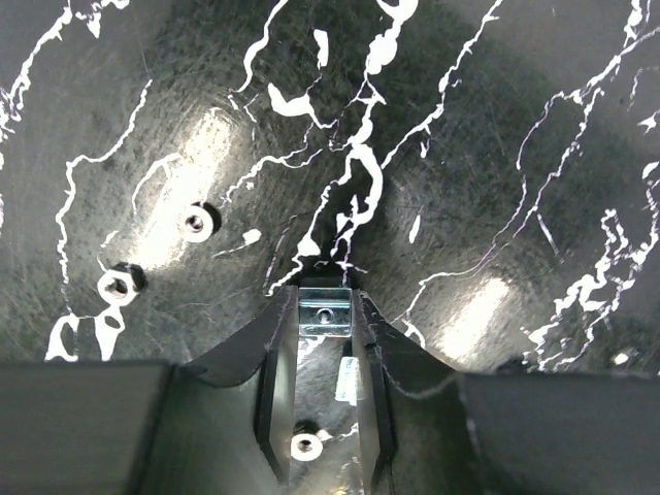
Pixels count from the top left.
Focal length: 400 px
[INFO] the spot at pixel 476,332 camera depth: 158 millimeters
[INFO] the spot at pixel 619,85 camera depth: 134 millimeters
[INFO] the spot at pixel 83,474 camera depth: 29 millimeters
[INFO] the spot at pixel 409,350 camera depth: 91 millimeters
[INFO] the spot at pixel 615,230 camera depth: 147 millimeters
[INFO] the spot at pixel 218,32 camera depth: 129 millimeters
